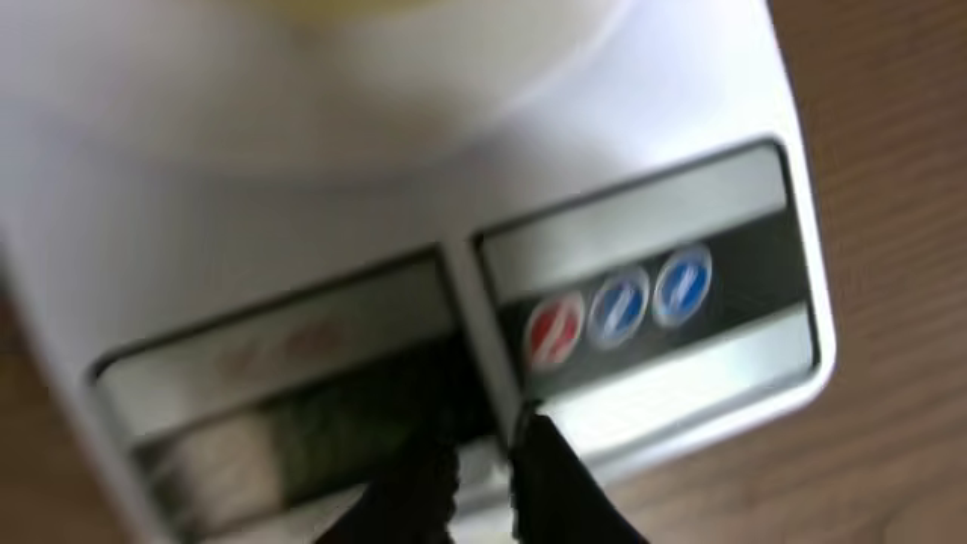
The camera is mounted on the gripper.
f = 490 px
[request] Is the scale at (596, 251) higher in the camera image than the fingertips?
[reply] Yes.
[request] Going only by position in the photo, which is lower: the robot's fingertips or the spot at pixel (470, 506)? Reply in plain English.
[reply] In the photo, the spot at pixel (470, 506) appears lower than the robot's fingertips.
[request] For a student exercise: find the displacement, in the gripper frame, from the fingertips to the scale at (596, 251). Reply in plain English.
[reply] My fingers reach the scale at (596, 251) once I move 2 centimetres to the right, 3 centimetres up and 2 centimetres forward.
